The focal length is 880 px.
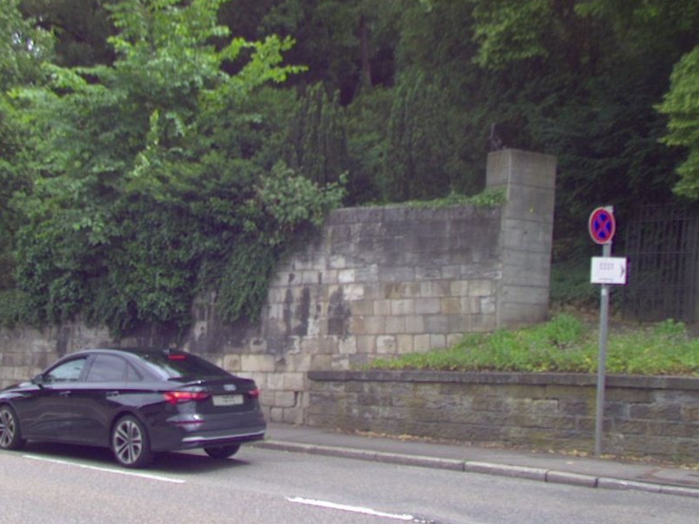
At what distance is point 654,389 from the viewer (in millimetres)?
10975

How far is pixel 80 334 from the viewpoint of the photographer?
58.4 ft

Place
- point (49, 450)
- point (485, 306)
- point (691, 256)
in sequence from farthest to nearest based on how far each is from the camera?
1. point (691, 256)
2. point (485, 306)
3. point (49, 450)

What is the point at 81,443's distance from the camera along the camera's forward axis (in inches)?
416

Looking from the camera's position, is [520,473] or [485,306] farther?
[485,306]

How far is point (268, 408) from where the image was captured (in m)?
9.67

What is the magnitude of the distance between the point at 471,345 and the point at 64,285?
28.3 ft

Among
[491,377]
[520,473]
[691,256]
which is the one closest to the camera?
[520,473]

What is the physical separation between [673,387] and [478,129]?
1123 centimetres

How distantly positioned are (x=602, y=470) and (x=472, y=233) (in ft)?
15.8

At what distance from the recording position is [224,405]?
934 cm

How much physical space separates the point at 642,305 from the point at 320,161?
24.1 ft

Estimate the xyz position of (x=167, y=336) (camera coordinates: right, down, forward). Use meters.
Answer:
(-3.40, 1.36, 16.15)

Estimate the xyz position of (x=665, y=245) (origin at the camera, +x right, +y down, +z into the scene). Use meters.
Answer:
(5.74, -0.26, 17.52)

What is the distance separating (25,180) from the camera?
18856mm

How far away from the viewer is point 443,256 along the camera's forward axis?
13868 mm

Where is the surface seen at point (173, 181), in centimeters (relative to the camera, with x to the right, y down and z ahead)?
(-314, -140, 1545)

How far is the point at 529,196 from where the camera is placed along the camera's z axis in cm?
1433

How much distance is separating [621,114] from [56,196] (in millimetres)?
11665

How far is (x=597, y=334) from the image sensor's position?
12.8m

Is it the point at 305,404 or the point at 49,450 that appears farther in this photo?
the point at 49,450

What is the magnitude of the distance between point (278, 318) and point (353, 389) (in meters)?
1.88
